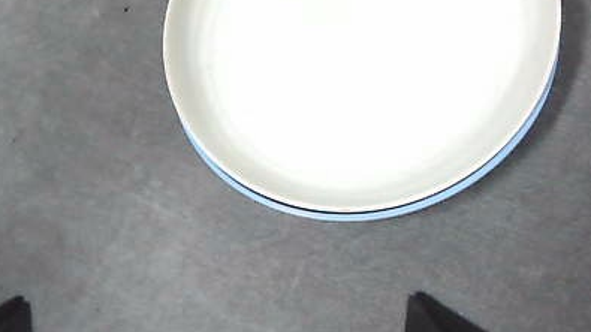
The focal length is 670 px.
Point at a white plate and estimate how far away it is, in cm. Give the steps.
Pixel: (361, 30)
Edge pixels: (165, 29), (558, 29)
Apparent span = 558 - 165 = 393 px
Actual span ≈ 20.8 cm
Distance = focal length × actual span / apparent span = 670 × 20.8 / 393 = 35.5 cm
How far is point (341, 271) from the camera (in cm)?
34.1
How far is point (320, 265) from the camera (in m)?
0.345
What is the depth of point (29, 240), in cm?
40.1
